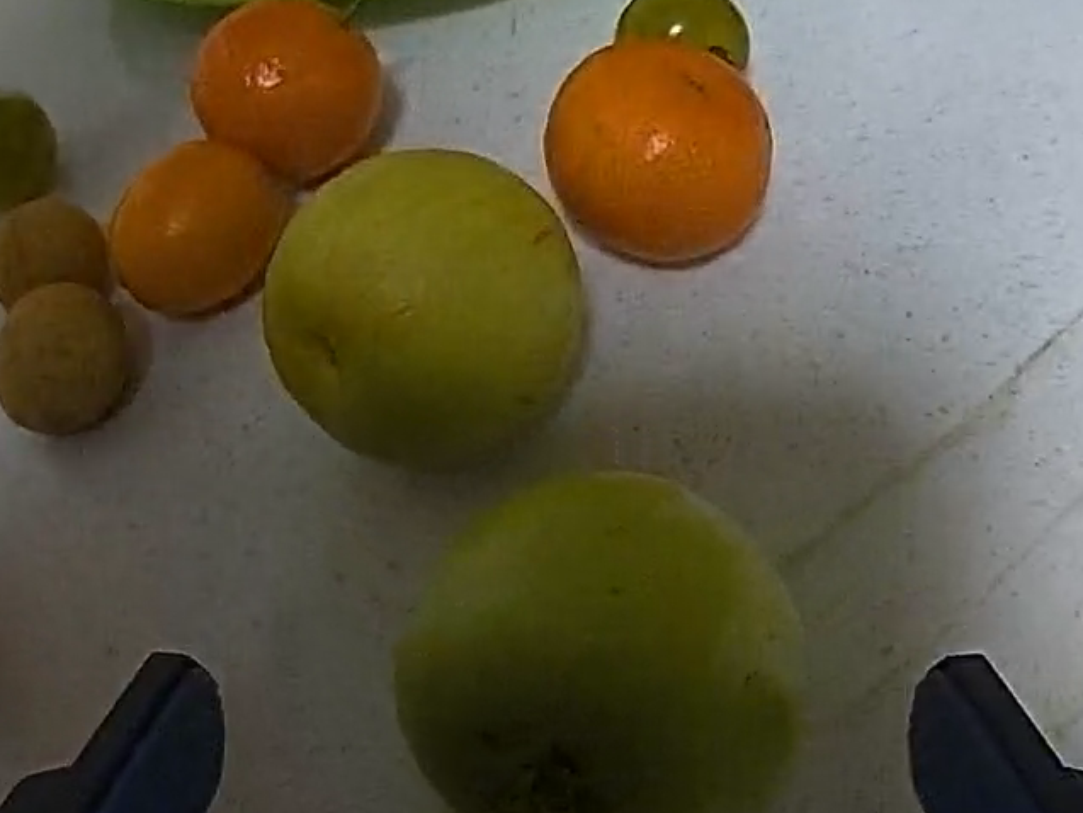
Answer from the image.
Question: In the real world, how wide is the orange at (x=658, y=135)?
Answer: Roughly 1.6 inches.

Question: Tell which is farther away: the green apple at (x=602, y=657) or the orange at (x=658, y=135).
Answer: The orange.

